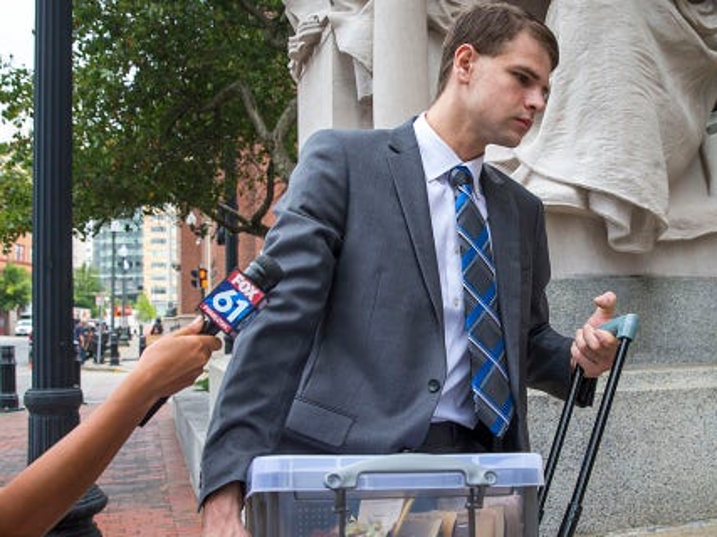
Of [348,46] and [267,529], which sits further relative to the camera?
[348,46]

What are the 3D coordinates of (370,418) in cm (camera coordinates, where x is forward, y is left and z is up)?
(196, -3, -32)

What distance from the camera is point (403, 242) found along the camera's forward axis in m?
2.07

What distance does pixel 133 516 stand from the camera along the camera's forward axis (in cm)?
679

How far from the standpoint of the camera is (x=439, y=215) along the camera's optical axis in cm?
217

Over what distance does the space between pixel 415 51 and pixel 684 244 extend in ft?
6.05

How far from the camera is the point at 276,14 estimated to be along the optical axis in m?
16.7

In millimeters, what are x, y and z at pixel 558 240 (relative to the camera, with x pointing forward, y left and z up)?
(4521, -991, 137)

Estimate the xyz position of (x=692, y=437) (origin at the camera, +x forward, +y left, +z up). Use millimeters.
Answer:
(4213, -1555, -786)

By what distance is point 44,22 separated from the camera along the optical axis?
16.7ft

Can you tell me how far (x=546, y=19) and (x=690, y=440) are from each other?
2.35 meters

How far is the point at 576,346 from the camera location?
2224mm

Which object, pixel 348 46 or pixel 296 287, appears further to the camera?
pixel 348 46

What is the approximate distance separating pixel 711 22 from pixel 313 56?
272cm

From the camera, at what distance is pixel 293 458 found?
4.89 ft

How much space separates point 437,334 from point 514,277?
29 centimetres

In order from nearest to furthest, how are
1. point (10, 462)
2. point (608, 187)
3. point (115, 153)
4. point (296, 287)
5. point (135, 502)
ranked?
point (296, 287) → point (608, 187) → point (135, 502) → point (10, 462) → point (115, 153)

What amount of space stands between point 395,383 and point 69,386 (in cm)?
354

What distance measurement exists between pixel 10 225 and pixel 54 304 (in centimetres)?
1629

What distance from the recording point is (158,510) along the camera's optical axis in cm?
692

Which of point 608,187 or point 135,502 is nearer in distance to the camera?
point 608,187

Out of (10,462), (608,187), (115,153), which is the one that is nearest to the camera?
(608,187)

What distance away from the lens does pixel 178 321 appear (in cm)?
5613
